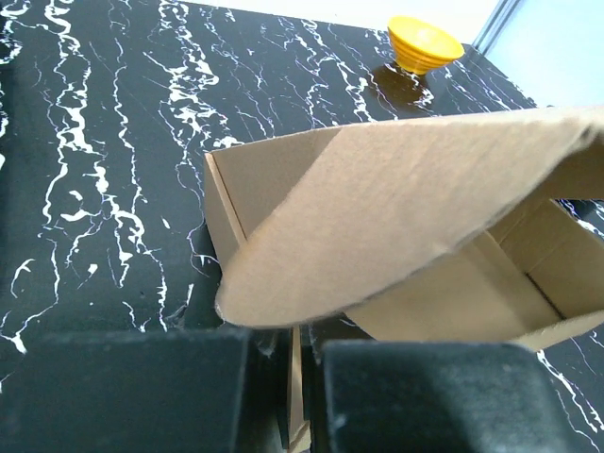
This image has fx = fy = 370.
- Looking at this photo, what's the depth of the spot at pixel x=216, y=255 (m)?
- 0.27 meters
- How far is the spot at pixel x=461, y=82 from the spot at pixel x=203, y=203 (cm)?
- 52 centimeters
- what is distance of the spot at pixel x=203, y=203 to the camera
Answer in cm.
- 30 centimeters
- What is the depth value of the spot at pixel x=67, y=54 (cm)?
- 38 centimeters
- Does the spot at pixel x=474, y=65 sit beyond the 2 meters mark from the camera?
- Nope
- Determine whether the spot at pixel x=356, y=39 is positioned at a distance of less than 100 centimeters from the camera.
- Yep
